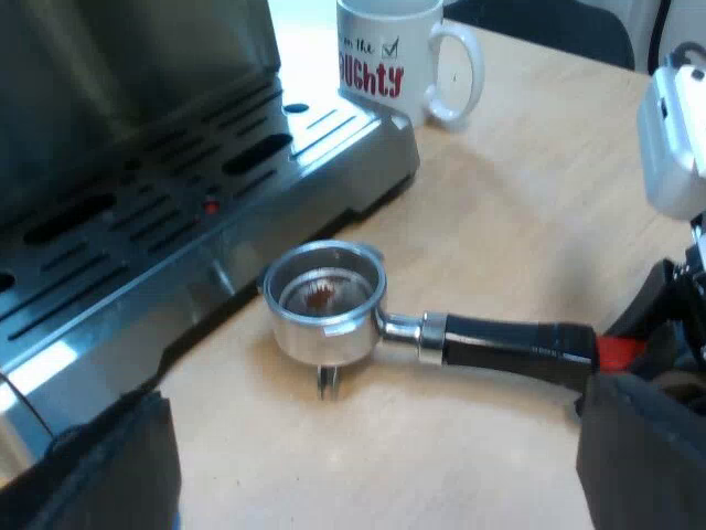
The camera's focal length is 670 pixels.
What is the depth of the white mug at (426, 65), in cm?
52.5
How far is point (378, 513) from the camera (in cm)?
30.5
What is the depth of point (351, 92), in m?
0.48
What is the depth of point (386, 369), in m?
0.36
